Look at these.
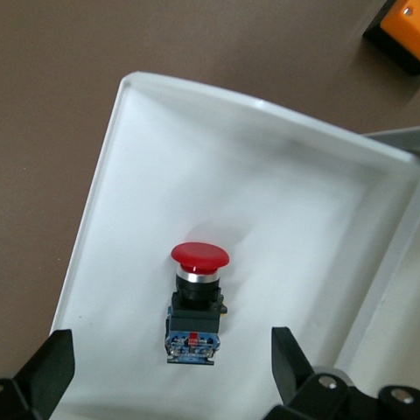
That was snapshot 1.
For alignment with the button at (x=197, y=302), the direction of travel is right.
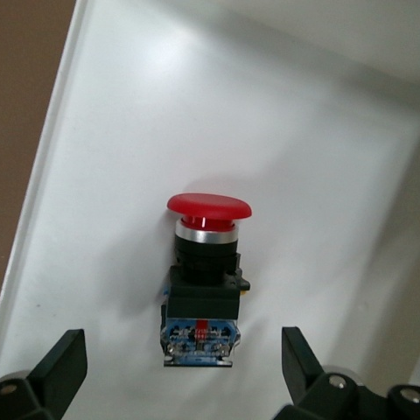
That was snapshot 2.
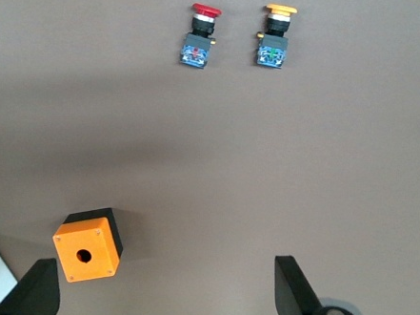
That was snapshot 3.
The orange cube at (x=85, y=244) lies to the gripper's left.
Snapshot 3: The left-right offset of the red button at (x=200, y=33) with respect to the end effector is 2.6 centimetres to the right.
